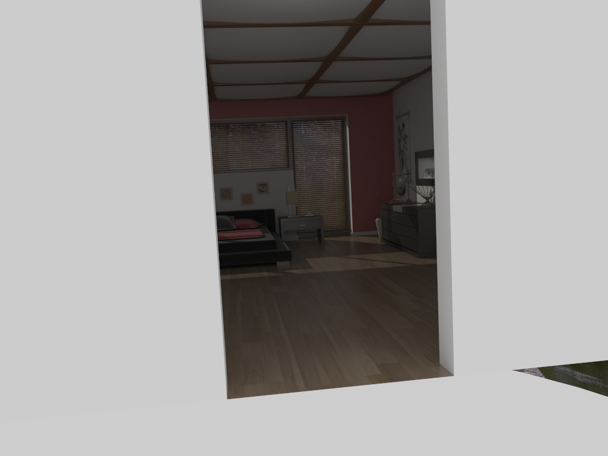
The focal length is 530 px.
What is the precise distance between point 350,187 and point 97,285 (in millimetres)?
7010

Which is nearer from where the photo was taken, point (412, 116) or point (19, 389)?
point (19, 389)

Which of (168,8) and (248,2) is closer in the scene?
(168,8)

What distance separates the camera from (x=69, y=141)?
2446 millimetres

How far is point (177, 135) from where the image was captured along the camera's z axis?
8.22 feet

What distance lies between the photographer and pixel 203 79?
2498 mm

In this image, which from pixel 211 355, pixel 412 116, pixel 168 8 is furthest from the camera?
pixel 412 116

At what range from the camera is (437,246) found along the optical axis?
9.57 ft

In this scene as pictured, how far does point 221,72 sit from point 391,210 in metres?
3.10

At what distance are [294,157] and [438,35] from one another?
256 inches

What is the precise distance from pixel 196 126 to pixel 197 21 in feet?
1.60

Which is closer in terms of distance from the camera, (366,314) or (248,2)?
(248,2)

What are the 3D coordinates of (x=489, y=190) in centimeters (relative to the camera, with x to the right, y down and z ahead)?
(96, -19, 273)

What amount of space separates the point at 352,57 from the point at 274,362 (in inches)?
153

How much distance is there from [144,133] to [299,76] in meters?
4.51

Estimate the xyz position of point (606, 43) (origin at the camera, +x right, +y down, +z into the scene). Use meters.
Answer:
(1.58, -0.96, 2.74)

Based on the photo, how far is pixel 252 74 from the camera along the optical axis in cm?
628

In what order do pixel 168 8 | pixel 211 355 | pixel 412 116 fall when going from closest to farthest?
pixel 168 8, pixel 211 355, pixel 412 116

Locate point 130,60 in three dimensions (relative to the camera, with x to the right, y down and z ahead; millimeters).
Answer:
(-804, -779, 2447)

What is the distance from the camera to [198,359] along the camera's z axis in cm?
262

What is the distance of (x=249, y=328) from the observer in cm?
390

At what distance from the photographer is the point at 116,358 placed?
257 centimetres

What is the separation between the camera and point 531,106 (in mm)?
2722
